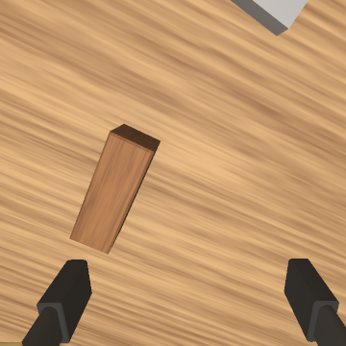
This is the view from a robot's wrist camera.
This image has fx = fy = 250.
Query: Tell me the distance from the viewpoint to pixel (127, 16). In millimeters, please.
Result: roughly 164 mm
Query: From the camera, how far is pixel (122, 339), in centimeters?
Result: roughly 25.9 cm
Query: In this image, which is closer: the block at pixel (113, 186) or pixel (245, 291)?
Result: the block at pixel (113, 186)
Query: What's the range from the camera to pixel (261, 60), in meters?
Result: roughly 0.165 m
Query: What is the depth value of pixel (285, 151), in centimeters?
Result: roughly 18.3 cm
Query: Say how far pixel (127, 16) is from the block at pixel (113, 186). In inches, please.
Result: roughly 4.3 in
